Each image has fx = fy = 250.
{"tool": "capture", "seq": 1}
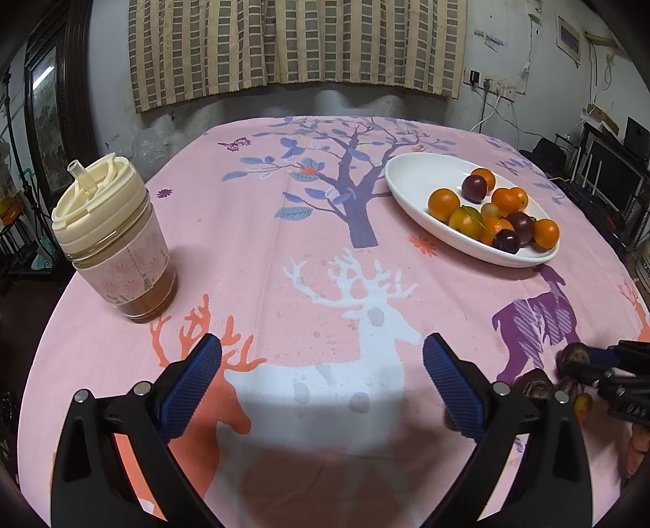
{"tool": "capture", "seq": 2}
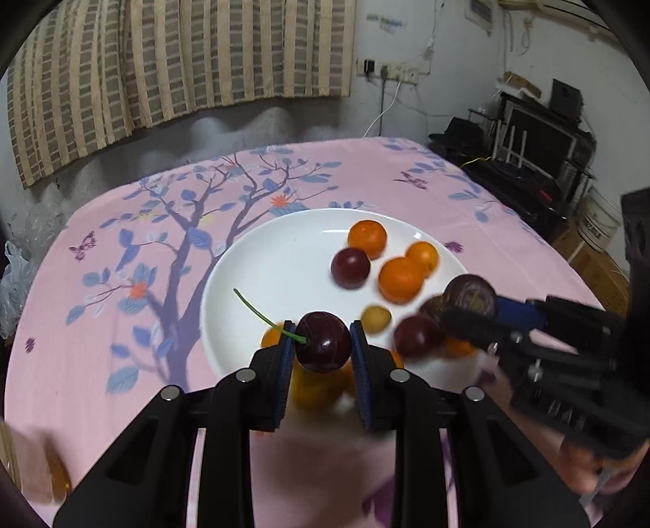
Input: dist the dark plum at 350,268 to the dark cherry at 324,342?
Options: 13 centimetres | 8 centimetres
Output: 13 centimetres
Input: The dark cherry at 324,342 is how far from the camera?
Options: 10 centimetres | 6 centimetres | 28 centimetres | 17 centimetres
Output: 10 centimetres
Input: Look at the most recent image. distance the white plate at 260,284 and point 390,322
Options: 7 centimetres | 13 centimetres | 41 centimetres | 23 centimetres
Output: 13 centimetres
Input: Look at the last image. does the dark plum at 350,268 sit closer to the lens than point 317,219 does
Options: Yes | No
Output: Yes
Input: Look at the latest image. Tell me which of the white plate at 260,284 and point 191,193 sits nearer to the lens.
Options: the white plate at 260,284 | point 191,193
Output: the white plate at 260,284
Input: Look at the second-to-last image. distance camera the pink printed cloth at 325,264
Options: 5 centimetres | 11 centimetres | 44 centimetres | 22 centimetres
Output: 22 centimetres
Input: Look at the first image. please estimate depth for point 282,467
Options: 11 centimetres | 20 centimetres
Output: 11 centimetres
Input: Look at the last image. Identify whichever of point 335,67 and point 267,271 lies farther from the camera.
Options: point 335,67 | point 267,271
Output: point 335,67
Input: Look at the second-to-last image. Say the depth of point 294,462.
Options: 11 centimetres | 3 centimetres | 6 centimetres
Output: 11 centimetres
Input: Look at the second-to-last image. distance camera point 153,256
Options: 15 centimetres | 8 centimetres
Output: 15 centimetres
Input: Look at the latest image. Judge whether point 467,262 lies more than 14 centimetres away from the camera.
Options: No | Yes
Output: Yes
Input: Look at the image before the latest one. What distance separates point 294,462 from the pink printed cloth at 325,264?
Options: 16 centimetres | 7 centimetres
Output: 16 centimetres
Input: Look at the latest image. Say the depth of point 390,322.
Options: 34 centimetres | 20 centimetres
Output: 20 centimetres
